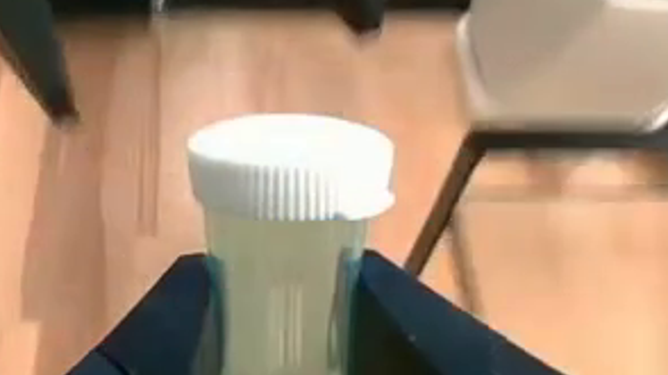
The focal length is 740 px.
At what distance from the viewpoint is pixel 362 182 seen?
0.307 feet

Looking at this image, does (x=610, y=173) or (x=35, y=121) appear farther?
(x=610, y=173)

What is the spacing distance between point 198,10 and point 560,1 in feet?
0.76

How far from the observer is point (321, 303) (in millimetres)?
97

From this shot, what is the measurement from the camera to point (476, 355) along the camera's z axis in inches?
3.03

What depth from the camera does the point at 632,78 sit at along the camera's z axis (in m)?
0.38

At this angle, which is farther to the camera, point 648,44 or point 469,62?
point 469,62

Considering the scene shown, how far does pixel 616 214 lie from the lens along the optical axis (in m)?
0.25

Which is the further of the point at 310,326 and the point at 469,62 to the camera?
the point at 469,62

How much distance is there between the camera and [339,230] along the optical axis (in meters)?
0.10

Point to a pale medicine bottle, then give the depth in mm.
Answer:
(282, 314), 97 mm

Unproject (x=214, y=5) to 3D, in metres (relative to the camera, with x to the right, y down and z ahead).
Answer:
(-0.080, -0.122, 0.482)

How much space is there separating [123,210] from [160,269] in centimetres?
4.1

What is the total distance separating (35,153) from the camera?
398mm

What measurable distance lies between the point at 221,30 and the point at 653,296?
316mm

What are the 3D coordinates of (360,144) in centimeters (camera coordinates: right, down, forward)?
(0.3, -0.6, 10.0)

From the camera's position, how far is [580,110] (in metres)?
0.41

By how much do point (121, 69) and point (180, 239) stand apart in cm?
12.6
